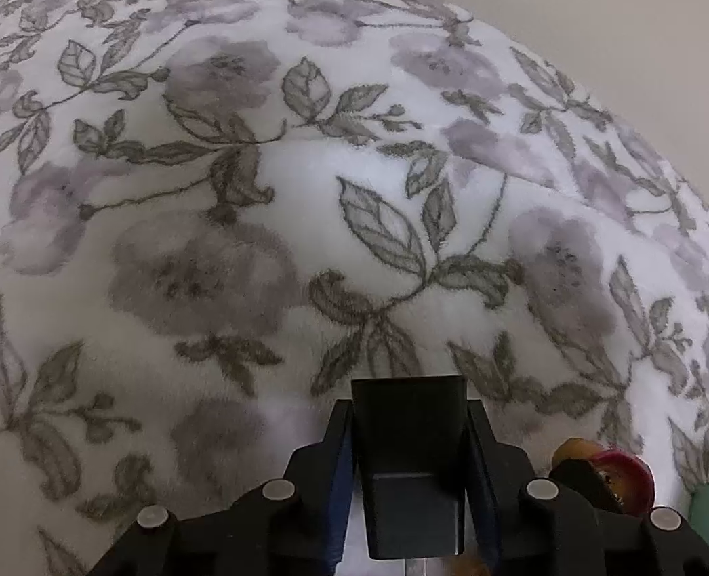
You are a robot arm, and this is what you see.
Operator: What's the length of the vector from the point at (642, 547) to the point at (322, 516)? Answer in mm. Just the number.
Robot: 64
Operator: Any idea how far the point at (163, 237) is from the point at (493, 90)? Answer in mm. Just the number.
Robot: 208
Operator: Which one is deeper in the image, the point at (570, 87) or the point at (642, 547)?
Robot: point at (570, 87)
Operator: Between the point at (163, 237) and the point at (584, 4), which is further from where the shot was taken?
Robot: point at (584, 4)
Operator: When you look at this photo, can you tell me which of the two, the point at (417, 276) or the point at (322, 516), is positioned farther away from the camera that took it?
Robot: point at (417, 276)
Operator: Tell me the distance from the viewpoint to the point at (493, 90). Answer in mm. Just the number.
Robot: 232
